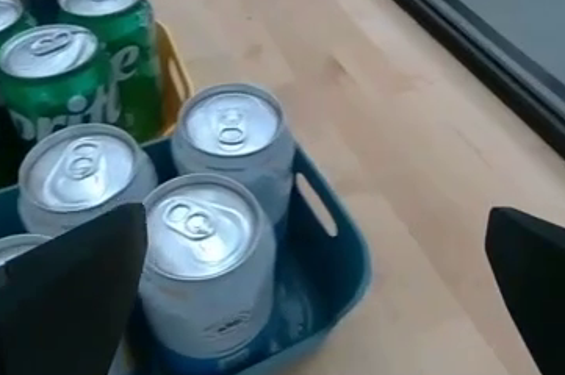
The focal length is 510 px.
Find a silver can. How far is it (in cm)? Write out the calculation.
Pixel: (88, 171)
Edges: (19, 198), (140, 150)
Size in pixels = sqrt((140 - 19)**2 + (198 - 150)**2) = 130 px
Real size ~ 5.7 cm
Distance from the camera = focal length * real size / size in pixels = 510 * 5.7 / 130 = 22.4 cm
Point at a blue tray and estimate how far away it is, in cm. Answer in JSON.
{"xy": [324, 271], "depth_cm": 30.4}
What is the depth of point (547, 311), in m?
0.087
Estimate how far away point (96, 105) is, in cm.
30.0
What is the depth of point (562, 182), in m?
0.395
